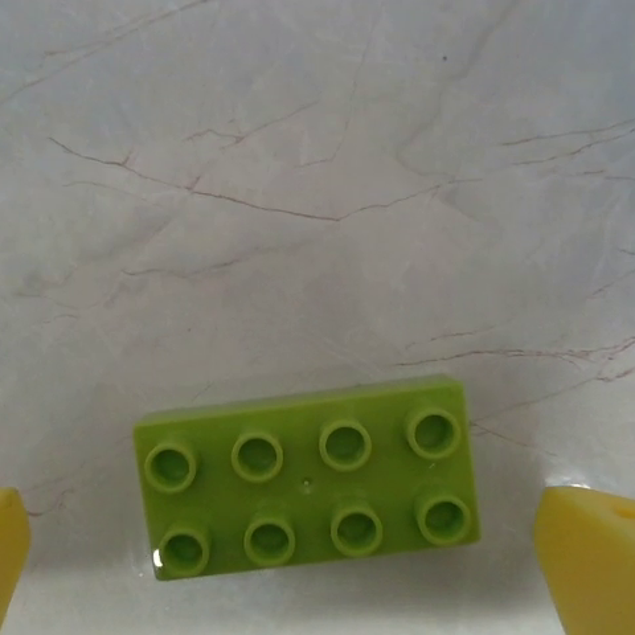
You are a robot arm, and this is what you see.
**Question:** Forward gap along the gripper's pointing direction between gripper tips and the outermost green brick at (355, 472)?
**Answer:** 0.3 inches

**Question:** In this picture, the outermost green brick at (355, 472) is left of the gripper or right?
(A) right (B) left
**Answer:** A

